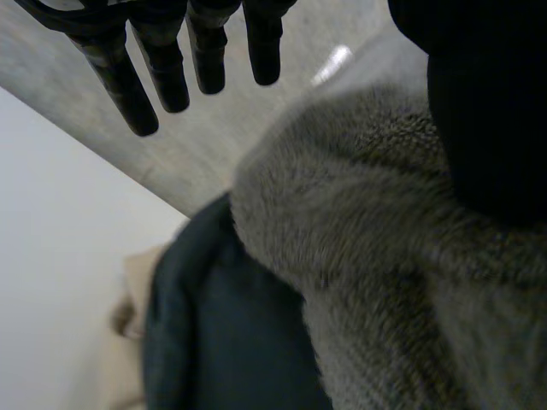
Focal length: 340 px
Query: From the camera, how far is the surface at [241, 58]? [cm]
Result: ~50.1 cm
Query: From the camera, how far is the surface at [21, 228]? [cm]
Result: ~35.5 cm
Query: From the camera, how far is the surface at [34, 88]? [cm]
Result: ~45.8 cm
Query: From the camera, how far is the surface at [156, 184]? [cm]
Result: ~54.5 cm
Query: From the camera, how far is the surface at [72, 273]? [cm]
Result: ~36.8 cm
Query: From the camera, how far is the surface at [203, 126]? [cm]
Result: ~52.7 cm
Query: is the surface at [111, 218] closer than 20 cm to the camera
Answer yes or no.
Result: No
